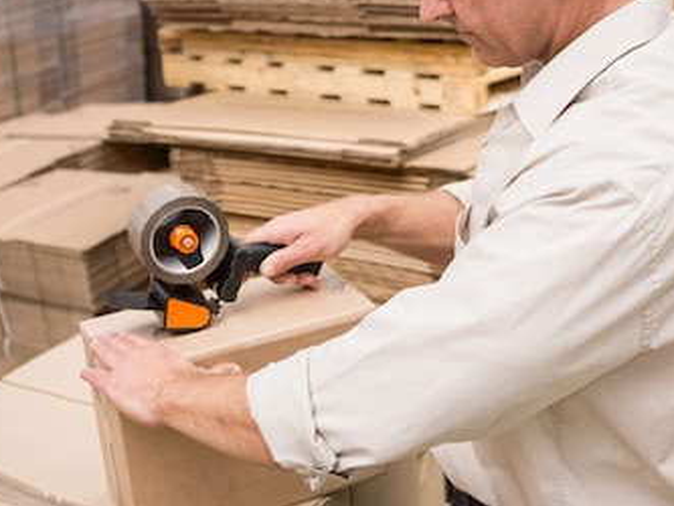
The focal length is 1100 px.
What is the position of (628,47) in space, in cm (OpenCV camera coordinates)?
(42, -30, 158)

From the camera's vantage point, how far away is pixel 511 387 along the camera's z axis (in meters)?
1.41

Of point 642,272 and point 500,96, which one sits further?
point 500,96

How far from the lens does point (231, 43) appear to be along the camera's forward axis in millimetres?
3983

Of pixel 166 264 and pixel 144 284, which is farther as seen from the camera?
pixel 144 284

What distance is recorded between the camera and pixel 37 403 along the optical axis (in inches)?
94.5

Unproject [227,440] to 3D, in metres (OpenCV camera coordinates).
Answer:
(-0.16, 0.27, 1.59)

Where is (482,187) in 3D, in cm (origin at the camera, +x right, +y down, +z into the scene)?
(23, -11, 175)

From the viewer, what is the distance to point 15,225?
3.63 m

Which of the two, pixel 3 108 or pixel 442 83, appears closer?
pixel 442 83

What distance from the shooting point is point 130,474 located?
1803 mm

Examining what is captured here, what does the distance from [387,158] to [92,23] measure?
2.72 meters

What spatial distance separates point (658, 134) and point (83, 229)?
2.41 meters

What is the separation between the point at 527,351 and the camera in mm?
1389

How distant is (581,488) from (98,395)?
2.70 feet

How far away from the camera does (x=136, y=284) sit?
368 cm

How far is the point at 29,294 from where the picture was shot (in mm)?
3623

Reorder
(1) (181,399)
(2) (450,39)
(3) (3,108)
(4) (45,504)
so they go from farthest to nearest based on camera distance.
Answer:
(3) (3,108) → (2) (450,39) → (4) (45,504) → (1) (181,399)

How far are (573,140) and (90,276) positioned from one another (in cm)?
227

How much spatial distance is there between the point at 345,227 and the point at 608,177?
77 cm

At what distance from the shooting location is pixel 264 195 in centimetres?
357

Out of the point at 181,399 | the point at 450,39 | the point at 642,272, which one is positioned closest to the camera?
the point at 642,272

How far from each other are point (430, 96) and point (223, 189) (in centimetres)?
75
